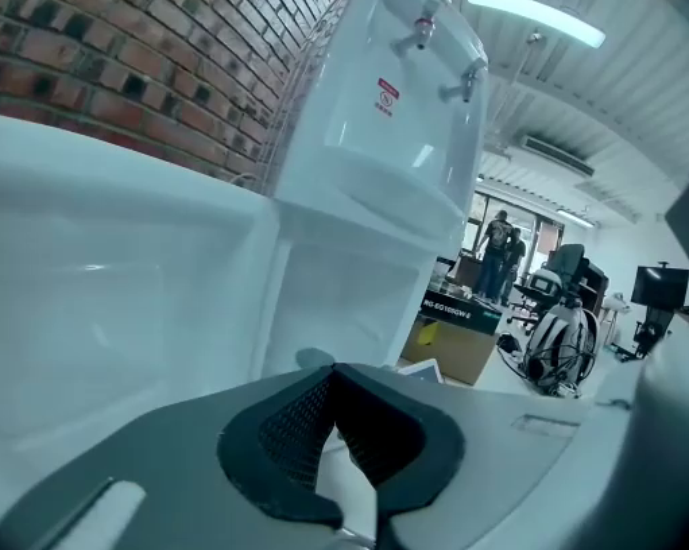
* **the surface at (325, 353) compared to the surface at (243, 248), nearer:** The surface at (243, 248)
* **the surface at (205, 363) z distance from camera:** 142 mm
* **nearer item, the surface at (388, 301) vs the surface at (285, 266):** The surface at (285, 266)
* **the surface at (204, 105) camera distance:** 313 mm
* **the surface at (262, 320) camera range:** 199 mm
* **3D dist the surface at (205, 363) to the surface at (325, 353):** 194 mm
